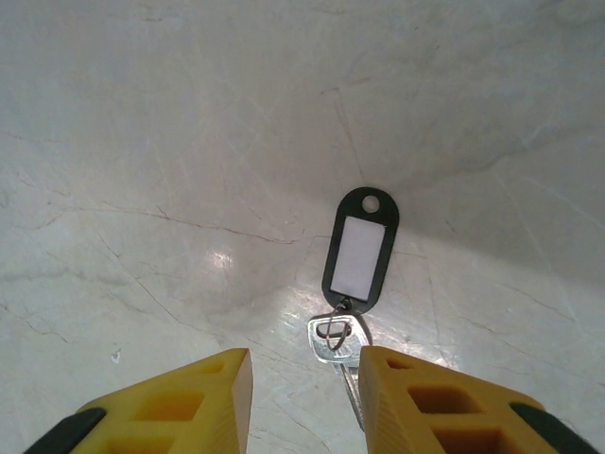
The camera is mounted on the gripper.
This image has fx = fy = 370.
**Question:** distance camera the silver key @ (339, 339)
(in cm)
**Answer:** 14.8 centimetres

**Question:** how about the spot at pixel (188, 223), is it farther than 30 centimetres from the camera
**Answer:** no

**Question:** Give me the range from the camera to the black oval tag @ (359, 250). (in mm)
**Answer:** 136 millimetres

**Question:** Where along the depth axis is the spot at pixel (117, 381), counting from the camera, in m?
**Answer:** 0.205 metres

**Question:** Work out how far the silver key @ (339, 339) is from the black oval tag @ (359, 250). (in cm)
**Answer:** 3.8 centimetres

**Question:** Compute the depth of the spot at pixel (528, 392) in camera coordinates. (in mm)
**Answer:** 126 millimetres

